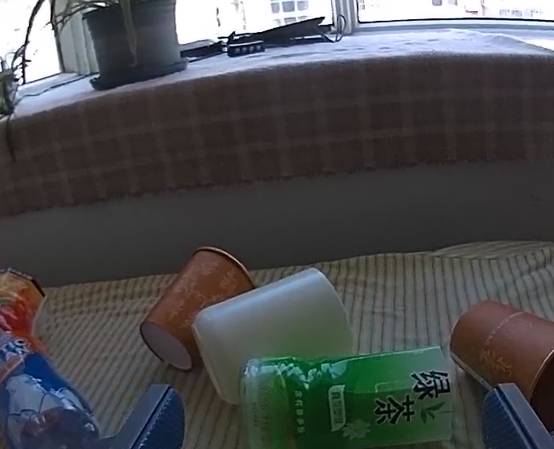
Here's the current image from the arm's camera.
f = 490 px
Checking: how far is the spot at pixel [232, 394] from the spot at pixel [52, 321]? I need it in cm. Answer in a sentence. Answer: Measured in 3D, the distance from the spot at pixel [232, 394] to the spot at pixel [52, 321] is 26.5 centimetres.
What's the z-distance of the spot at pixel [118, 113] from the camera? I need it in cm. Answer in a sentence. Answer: The spot at pixel [118, 113] sits 57.0 centimetres from the camera.
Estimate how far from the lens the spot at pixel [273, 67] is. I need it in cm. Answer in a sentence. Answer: Along the camera's viewing axis, the spot at pixel [273, 67] is 53.7 centimetres out.
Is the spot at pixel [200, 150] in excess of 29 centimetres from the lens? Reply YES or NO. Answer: YES
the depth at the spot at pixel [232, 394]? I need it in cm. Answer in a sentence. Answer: The spot at pixel [232, 394] appears at a camera distance of 30.7 centimetres.
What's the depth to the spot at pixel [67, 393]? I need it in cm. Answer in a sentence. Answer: In camera coordinates, the spot at pixel [67, 393] has a depth of 28.5 centimetres.
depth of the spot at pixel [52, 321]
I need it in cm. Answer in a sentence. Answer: The spot at pixel [52, 321] lies at roughly 47.2 centimetres from the camera.
